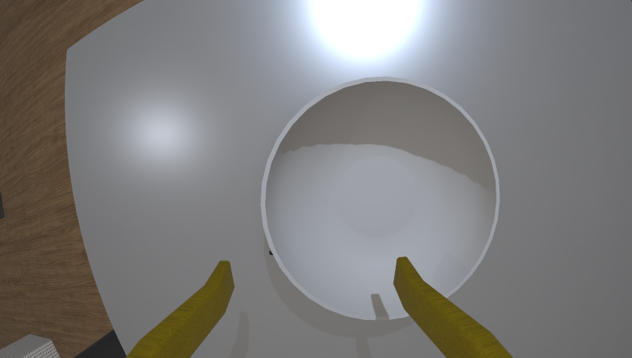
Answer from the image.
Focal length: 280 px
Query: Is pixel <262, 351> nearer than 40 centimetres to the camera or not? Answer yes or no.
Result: Yes
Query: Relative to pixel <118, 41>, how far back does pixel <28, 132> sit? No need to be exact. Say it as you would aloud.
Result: Eighty-four centimetres
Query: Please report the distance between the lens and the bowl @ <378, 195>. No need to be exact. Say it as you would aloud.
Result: Twenty-two centimetres
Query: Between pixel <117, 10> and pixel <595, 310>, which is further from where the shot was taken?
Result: Pixel <117, 10>
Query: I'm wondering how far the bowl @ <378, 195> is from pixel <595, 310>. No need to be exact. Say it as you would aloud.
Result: Thirty-five centimetres
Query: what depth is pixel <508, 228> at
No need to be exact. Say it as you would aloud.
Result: Twenty-one centimetres
